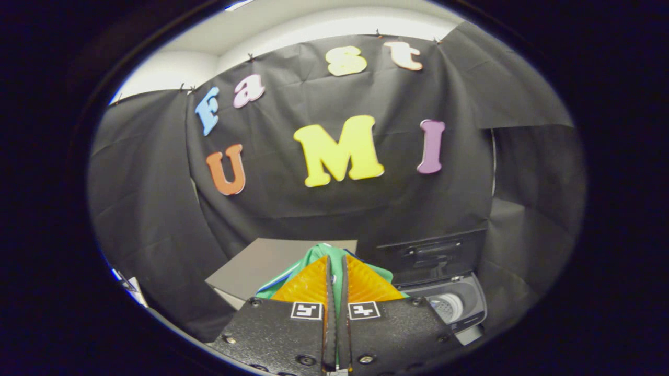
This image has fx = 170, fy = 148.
Of the pair the surface at <312, 164> and the surface at <219, 228>, the one farther out is the surface at <219, 228>.
Measured in 3D, the distance from the surface at <219, 228> to the surface at <477, 187> is 156.8 centimetres.
By my estimate, the surface at <385, 93> is 61.8 centimetres from the camera.
The z-distance from the camera to the surface at <257, 119> is 70.6 centimetres.
Seen from the camera, the surface at <431, 124> lies at a depth of 64.1 centimetres.
